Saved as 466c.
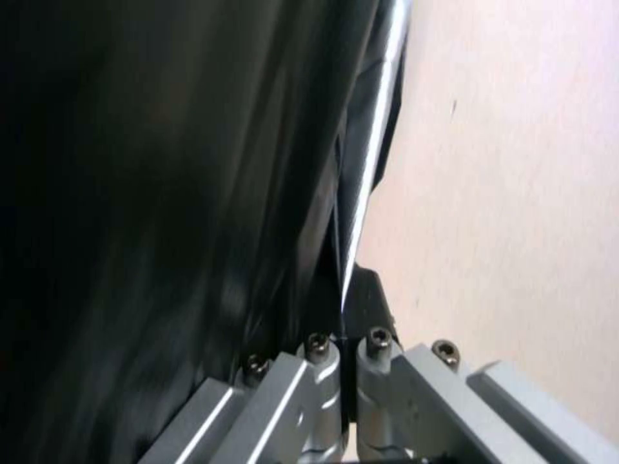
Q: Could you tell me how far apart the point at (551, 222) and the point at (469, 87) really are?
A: 139 mm
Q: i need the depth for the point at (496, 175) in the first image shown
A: 341 mm
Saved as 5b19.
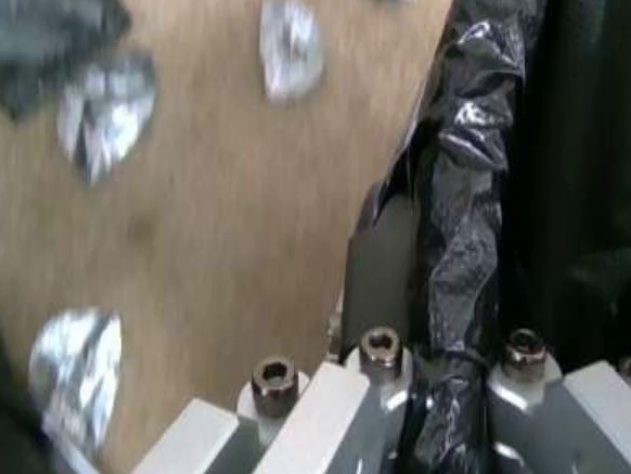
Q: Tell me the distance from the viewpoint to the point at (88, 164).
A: 329 mm
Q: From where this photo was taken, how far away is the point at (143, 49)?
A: 352 mm
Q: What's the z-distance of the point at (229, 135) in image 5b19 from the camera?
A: 353 mm
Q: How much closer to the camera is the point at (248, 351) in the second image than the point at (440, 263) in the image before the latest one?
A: 58 mm
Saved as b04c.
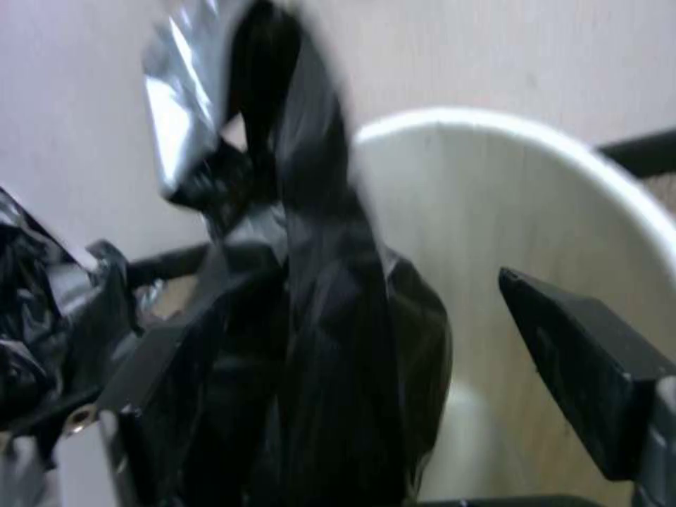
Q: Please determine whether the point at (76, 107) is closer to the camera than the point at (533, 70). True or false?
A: False
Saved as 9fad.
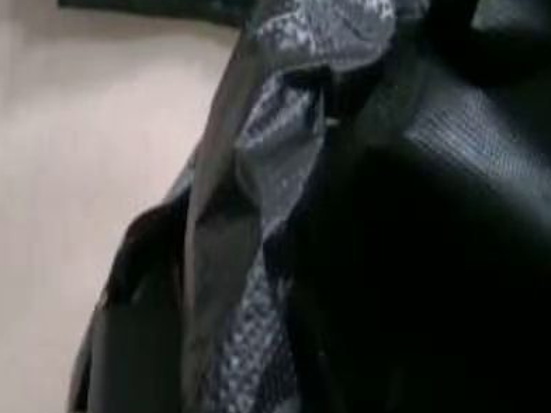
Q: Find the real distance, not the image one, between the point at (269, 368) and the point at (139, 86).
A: 274 mm
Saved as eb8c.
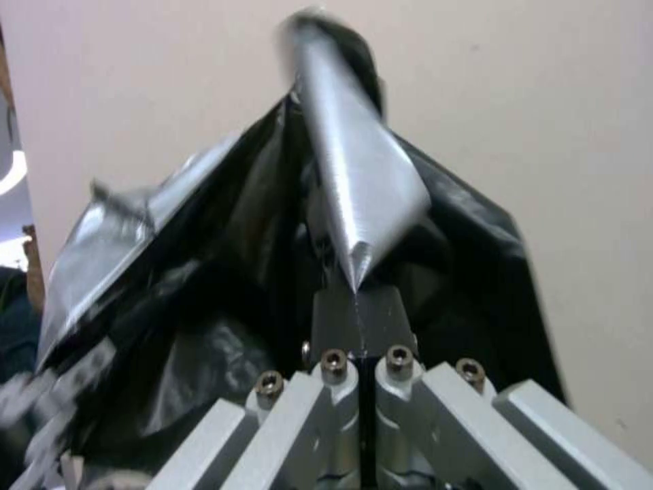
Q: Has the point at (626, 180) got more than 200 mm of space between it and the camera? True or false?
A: True
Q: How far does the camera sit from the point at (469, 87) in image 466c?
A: 335 mm
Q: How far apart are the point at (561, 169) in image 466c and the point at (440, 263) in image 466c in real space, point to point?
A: 141 mm
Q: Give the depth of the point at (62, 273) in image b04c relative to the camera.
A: 670 mm
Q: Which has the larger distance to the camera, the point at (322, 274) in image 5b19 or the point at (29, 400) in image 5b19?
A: The point at (322, 274) in image 5b19
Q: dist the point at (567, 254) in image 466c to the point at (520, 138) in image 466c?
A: 107 mm
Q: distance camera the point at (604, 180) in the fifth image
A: 291 mm
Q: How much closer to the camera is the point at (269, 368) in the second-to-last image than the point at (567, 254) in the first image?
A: 223 mm
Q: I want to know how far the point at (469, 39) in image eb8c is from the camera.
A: 325 mm
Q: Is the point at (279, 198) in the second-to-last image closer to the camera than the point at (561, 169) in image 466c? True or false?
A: True
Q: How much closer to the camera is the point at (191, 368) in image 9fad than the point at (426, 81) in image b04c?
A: 324 mm
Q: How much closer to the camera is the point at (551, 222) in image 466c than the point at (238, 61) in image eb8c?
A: 92 mm
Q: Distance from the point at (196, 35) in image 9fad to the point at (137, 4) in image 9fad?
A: 47 mm
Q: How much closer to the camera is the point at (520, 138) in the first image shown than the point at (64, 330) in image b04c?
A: 286 mm
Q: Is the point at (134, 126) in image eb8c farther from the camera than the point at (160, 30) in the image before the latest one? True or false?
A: True
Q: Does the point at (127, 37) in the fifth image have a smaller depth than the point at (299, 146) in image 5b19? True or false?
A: False
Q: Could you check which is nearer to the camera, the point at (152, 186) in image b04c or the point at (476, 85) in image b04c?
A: The point at (476, 85) in image b04c
